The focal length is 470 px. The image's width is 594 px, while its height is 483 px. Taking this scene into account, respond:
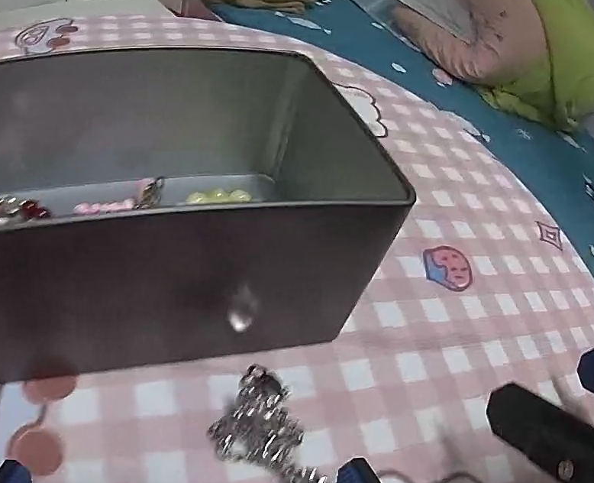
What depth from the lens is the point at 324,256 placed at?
0.436 feet

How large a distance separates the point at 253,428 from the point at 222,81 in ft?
0.432

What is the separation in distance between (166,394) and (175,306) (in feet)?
0.114

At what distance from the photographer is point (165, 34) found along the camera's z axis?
1.112ft

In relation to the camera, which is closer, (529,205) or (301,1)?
(529,205)

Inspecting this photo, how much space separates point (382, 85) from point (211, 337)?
0.282m

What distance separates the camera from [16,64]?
0.142m

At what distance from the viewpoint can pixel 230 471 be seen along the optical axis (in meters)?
0.129

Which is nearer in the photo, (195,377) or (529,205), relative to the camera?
(195,377)

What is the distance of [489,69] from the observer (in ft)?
3.998

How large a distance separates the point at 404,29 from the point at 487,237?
1.390m

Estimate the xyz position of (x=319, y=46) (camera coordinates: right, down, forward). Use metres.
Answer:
(0.080, -0.512, 1.170)

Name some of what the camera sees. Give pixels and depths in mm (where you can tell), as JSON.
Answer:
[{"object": "grey metal tin", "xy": [140, 282], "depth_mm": 115}, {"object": "silver chain", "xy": [266, 435]}]

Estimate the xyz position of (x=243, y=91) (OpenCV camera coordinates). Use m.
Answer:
(-0.019, -0.063, 0.189)

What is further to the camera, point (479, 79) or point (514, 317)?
point (479, 79)

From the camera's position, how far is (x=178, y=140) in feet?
0.645

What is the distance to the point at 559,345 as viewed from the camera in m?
0.214

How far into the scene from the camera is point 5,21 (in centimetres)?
108.2
